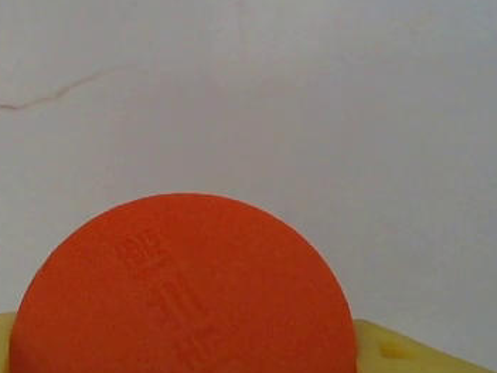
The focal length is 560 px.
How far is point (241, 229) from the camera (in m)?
0.088
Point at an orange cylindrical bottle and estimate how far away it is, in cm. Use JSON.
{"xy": [184, 346], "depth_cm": 7.7}
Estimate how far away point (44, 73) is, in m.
0.247
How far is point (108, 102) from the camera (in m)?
0.238
